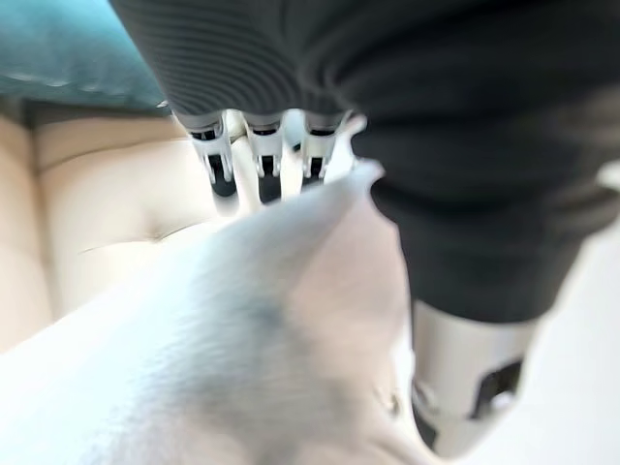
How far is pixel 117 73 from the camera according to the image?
0.449m

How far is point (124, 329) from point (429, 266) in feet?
0.425

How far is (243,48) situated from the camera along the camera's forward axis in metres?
0.066

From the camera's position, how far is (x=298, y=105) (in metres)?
0.087

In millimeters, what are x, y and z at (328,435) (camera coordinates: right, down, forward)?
(5, 76, 125)

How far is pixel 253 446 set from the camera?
120 mm

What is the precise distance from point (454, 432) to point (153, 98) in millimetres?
619

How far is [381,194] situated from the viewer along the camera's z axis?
0.072 m

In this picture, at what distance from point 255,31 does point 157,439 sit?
0.133 m

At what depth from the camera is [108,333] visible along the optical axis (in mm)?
131

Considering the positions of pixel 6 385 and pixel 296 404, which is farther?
pixel 296 404

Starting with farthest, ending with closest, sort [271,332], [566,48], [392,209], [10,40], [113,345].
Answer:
1. [10,40]
2. [271,332]
3. [113,345]
4. [392,209]
5. [566,48]

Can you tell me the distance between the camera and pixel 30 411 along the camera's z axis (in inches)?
3.18

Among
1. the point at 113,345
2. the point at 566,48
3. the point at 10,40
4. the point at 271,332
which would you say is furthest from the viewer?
the point at 10,40

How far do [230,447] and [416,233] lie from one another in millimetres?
111

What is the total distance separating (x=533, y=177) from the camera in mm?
53

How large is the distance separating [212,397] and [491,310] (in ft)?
0.357

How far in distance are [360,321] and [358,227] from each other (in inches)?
1.85

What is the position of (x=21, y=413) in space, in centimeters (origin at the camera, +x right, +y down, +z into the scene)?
(-7.9, 4.4, 8.0)

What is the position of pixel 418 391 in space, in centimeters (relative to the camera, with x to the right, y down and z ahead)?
(3.2, 4.4, 9.5)

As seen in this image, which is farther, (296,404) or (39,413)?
(296,404)

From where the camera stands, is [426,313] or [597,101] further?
[426,313]

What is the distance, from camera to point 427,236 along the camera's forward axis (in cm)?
6.6
